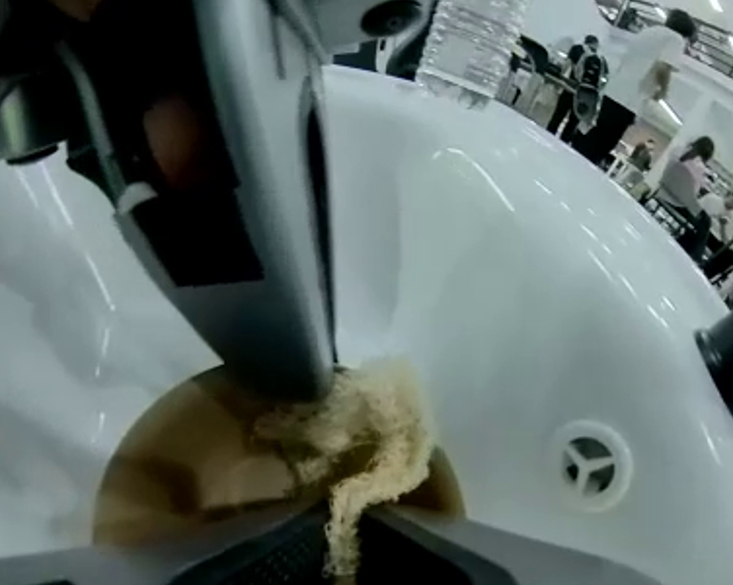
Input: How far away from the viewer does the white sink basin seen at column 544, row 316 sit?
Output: Its depth is about 10.3 cm.
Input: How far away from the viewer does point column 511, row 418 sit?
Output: Its depth is about 9.3 cm.
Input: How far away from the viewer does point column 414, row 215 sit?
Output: Its depth is about 16.1 cm.
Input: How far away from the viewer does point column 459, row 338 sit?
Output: Its depth is about 12.7 cm.
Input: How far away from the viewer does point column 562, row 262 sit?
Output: Its depth is about 11.0 cm.
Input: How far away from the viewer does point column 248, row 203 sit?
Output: Its depth is about 4.0 cm.
